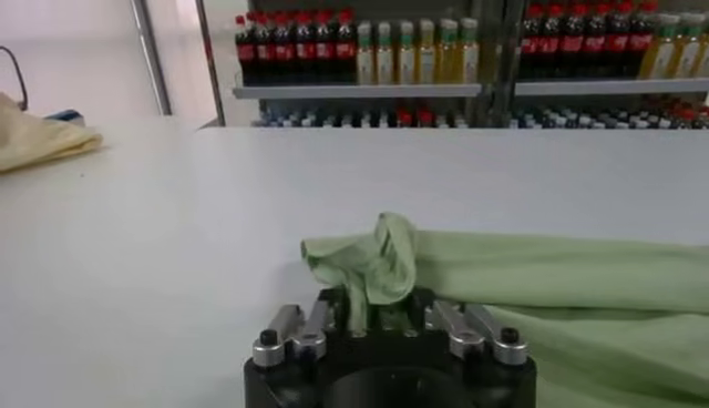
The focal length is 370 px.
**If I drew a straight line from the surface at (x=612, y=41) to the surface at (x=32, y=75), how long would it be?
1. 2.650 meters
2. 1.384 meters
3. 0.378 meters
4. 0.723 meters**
1. 2.650 meters

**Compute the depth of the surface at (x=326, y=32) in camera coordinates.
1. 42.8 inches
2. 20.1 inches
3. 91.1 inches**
1. 42.8 inches

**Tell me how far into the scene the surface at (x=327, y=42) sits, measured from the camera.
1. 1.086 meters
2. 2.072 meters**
1. 1.086 meters

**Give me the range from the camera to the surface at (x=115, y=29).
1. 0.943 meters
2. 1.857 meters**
2. 1.857 meters

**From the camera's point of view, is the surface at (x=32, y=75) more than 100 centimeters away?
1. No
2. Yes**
2. Yes

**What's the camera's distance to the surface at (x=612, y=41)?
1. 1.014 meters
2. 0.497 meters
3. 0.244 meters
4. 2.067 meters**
1. 1.014 meters

